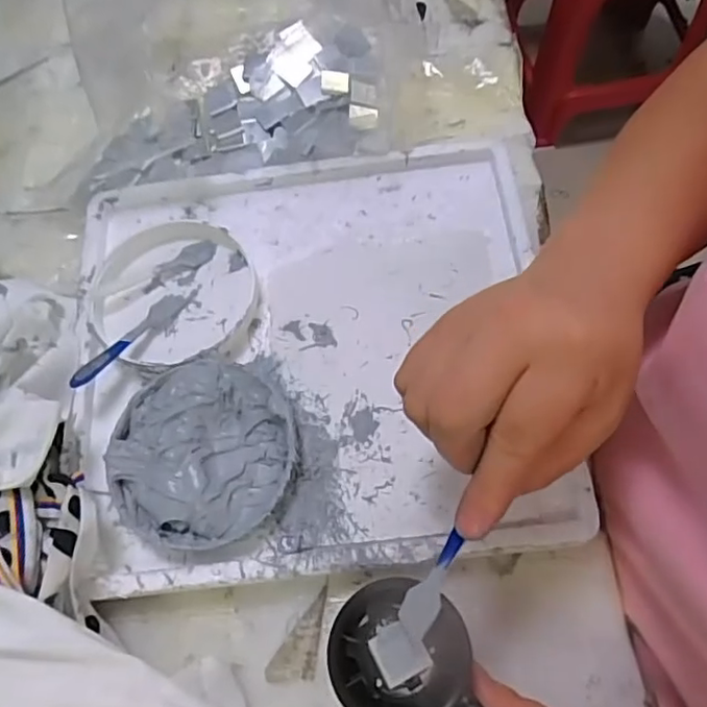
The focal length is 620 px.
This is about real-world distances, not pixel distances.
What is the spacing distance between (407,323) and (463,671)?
0.184 meters

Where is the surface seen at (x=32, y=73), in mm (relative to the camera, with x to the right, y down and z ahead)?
(-245, -214, 481)

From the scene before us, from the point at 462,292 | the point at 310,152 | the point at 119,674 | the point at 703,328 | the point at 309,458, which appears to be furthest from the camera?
the point at 310,152

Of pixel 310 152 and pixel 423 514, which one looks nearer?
pixel 423 514

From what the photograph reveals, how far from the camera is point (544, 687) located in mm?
289

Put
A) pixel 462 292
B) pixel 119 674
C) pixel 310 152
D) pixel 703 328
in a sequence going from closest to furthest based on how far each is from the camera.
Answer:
pixel 703 328 → pixel 119 674 → pixel 462 292 → pixel 310 152

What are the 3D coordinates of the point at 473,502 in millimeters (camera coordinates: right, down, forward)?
(45, 55, 230)

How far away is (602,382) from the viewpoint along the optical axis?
0.224 meters

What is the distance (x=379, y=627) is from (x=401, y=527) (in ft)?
0.205

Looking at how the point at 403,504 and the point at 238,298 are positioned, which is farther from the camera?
the point at 238,298

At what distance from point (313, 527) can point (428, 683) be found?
0.095 metres

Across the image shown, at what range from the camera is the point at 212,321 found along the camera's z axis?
0.373 meters

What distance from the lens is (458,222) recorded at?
38.6 cm

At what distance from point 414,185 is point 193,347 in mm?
174

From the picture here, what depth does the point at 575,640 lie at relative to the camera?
299 mm

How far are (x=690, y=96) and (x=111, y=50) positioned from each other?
0.370 metres

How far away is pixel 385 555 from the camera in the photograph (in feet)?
0.997

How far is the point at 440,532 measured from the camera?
1.010 ft

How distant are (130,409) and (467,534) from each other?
7.92 inches

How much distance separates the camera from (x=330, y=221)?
0.398 meters

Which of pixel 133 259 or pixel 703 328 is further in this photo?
pixel 133 259

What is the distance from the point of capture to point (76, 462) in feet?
1.108

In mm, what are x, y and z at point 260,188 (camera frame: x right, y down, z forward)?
(-62, -109, 412)
